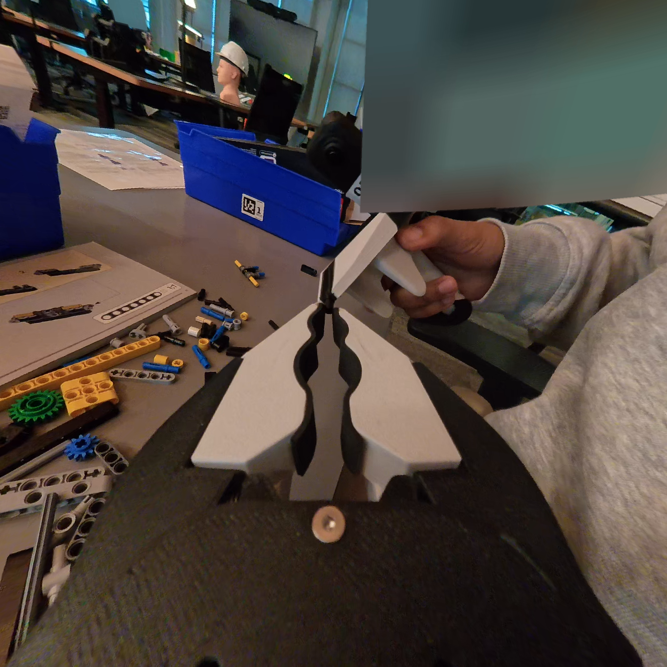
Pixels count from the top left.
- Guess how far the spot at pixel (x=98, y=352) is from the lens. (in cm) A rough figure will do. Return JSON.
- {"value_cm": 20}
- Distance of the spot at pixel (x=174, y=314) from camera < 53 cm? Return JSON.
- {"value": true}
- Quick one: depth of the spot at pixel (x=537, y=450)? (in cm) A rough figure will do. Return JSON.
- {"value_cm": 17}
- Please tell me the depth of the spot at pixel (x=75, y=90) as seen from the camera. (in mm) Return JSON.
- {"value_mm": 3724}
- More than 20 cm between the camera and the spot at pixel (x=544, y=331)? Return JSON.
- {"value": true}
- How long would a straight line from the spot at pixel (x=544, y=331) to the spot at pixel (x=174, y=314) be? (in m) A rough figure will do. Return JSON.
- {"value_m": 0.35}
